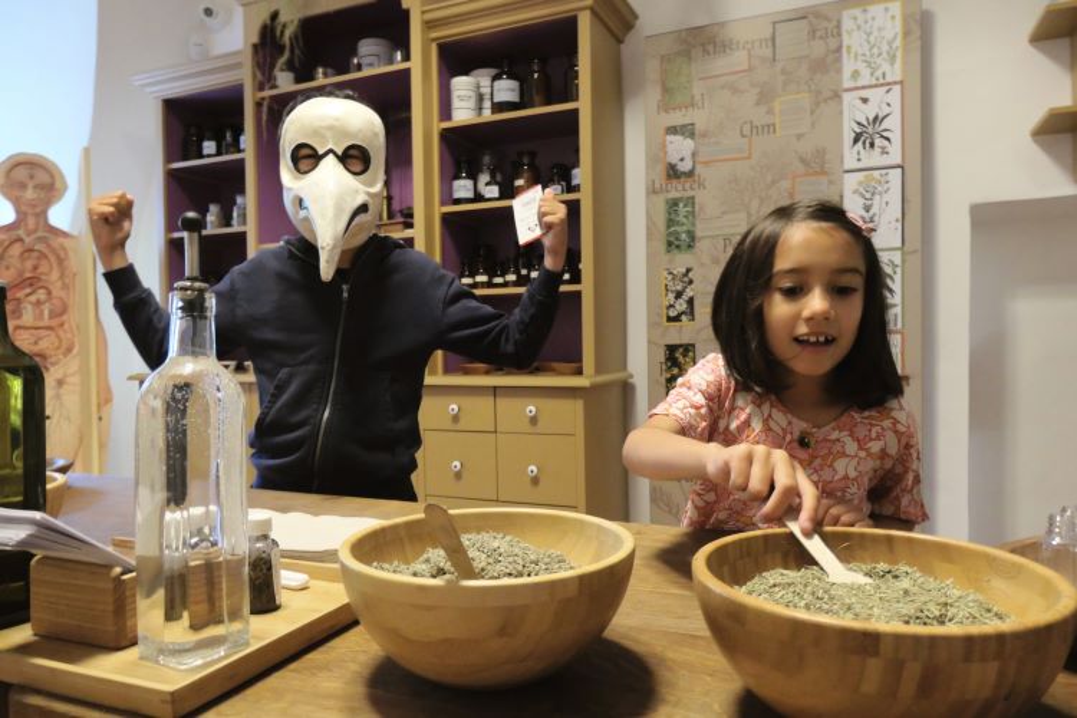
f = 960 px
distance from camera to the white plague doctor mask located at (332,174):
167 cm
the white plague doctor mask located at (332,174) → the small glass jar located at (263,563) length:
98 cm
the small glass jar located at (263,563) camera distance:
84 cm
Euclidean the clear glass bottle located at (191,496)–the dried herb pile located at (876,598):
51 cm
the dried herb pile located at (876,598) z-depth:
68 cm
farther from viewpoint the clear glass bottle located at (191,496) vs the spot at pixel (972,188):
the spot at pixel (972,188)
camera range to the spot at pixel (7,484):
88 cm
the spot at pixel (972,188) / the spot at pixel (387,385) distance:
159 cm
